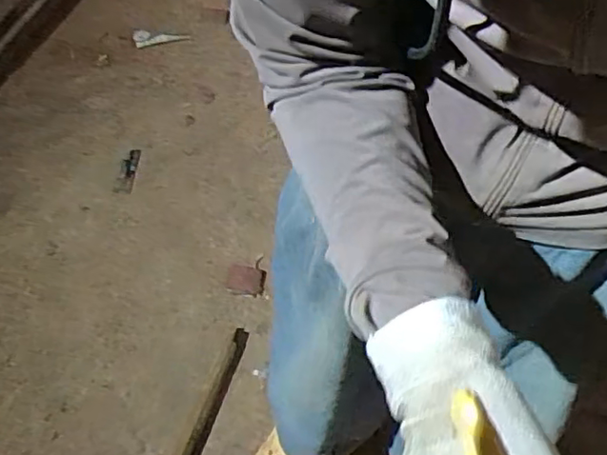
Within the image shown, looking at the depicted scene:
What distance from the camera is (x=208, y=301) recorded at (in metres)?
1.361

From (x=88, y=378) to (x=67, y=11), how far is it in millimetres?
1486

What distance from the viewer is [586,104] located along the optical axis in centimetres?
28.0

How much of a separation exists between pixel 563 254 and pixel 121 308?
1115 mm

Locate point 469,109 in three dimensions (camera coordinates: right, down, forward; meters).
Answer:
(0.096, -0.068, 0.359)

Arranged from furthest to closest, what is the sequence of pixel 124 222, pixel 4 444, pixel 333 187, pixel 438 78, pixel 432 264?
pixel 124 222 → pixel 4 444 → pixel 438 78 → pixel 333 187 → pixel 432 264

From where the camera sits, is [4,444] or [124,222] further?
[124,222]

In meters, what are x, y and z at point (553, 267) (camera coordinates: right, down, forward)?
(0.177, 0.028, 0.439)

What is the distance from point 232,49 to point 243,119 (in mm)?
389

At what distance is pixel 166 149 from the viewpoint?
169.7 cm

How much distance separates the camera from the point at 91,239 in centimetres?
145.5

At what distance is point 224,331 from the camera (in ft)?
4.231

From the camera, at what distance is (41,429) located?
3.792ft

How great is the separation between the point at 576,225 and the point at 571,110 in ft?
0.404

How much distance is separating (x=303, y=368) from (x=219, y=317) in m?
0.645

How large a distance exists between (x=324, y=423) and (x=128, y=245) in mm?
870

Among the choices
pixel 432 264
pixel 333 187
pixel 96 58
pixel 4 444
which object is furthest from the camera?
pixel 96 58

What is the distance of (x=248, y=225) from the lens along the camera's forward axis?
4.911 feet

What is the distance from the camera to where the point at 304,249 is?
1.975 ft

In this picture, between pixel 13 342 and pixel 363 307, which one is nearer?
pixel 363 307

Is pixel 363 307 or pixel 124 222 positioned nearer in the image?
pixel 363 307

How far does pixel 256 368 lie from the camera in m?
1.235

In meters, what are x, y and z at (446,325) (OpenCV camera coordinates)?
(0.064, 0.044, 0.277)
